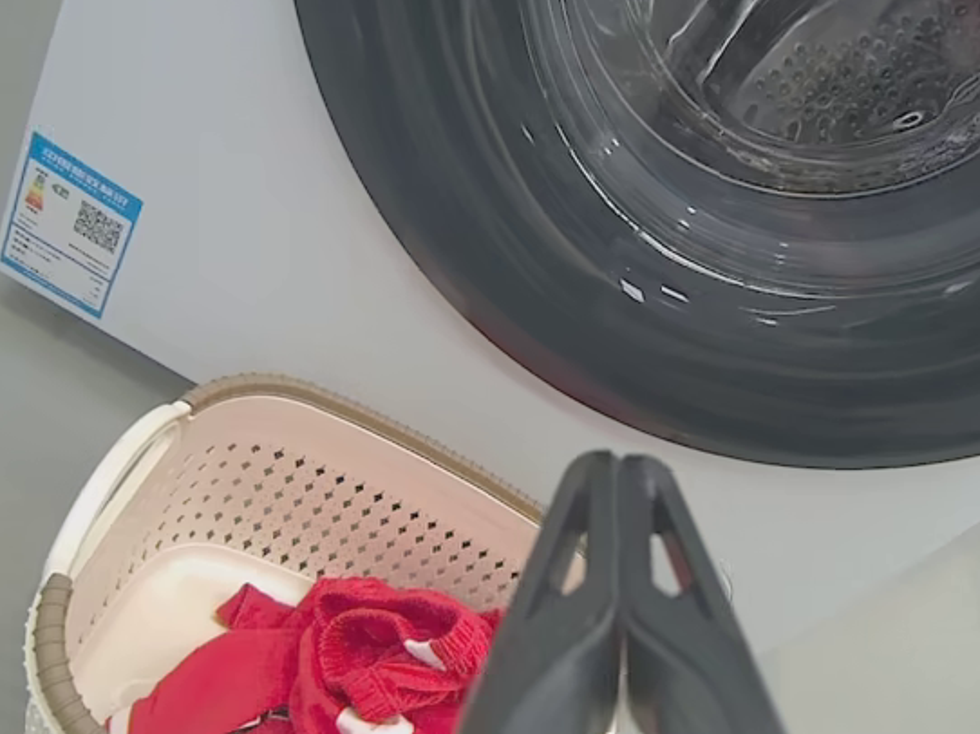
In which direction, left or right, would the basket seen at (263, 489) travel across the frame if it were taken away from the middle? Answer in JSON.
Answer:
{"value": "left"}
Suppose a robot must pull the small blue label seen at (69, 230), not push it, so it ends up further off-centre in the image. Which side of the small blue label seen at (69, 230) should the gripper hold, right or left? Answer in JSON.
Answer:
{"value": "left"}
